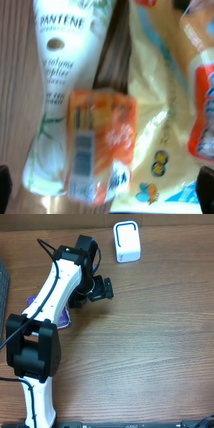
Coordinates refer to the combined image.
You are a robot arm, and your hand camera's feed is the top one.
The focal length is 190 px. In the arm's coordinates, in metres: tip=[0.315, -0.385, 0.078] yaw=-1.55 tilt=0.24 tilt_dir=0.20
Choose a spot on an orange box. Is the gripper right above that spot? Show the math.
Orange box: at (113, 142)
Where the gripper would land: (104, 151)
Offset right in the image ~ 0.005 m
Offset up in the image ~ 0.003 m
Image right, in the arm's axes = (cos(yaw), sin(yaw)) = (cos(-1.55), sin(-1.55)) = (0.021, -1.000)
Image up, in the arm's axes = (-sin(yaw), cos(yaw)) = (1.000, 0.021)
Move = offset right * image right + offset up * image up = 0.005 * (0.021, -1.000) + 0.003 * (1.000, 0.021) = (0.003, -0.005) m
Goal = tip + move = (0.315, -0.385) + (0.003, -0.005) = (0.318, -0.390) m
Distance to move = sqrt(0.003**2 + (-0.005)**2) = 0.006 m
Lined up (within 0.02 m)? 0.006 < 0.02, so yes
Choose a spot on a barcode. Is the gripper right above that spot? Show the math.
Barcode: at (84, 145)
Where the gripper would land: (104, 151)
Offset right in the image ~ -0.014 m
Offset up in the image ~ 0.004 m
Image right, in the arm's axes = (cos(yaw), sin(yaw)) = (cos(-1.55), sin(-1.55)) = (0.021, -1.000)
Image up, in the arm's axes = (-sin(yaw), cos(yaw)) = (1.000, 0.021)
Move = offset right * image right + offset up * image up = -0.014 * (0.021, -1.000) + 0.004 * (1.000, 0.021) = (0.004, 0.014) m
Goal = tip + move = (0.315, -0.385) + (0.004, 0.014) = (0.319, -0.371) m
Distance to move = sqrt(0.004**2 + 0.014**2) = 0.015 m
Lined up (within 0.02 m)? 0.015 < 0.02, so yes
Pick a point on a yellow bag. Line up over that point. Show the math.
Yellow bag: at (176, 119)
Where the gripper would land: (104, 151)
Offset right in the image ~ 0.054 m
Offset up in the image ~ 0.014 m
Image right, in the arm's axes = (cos(yaw), sin(yaw)) = (cos(-1.55), sin(-1.55)) = (0.021, -1.000)
Image up, in the arm's axes = (-sin(yaw), cos(yaw)) = (1.000, 0.021)
Move = offset right * image right + offset up * image up = 0.054 * (0.021, -1.000) + 0.014 * (1.000, 0.021) = (0.015, -0.054) m
Goal = tip + move = (0.315, -0.385) + (0.015, -0.054) = (0.330, -0.439) m
Distance to move = sqrt(0.015**2 + (-0.054)**2) = 0.056 m
Lined up before the move (within 0.02 m)? 0.056 >= 0.02, so no
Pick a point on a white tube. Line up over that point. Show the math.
White tube: at (60, 71)
Where the gripper would land: (104, 151)
Offset right in the image ~ -0.030 m
Offset up in the image ~ 0.051 m
Image right, in the arm's axes = (cos(yaw), sin(yaw)) = (cos(-1.55), sin(-1.55)) = (0.021, -1.000)
Image up, in the arm's axes = (-sin(yaw), cos(yaw)) = (1.000, 0.021)
Move = offset right * image right + offset up * image up = -0.030 * (0.021, -1.000) + 0.051 * (1.000, 0.021) = (0.050, 0.031) m
Goal = tip + move = (0.315, -0.385) + (0.050, 0.031) = (0.365, -0.354) m
Distance to move = sqrt(0.050**2 + 0.031**2) = 0.059 m
Lined up before the move (within 0.02 m)? 0.059 >= 0.02, so no
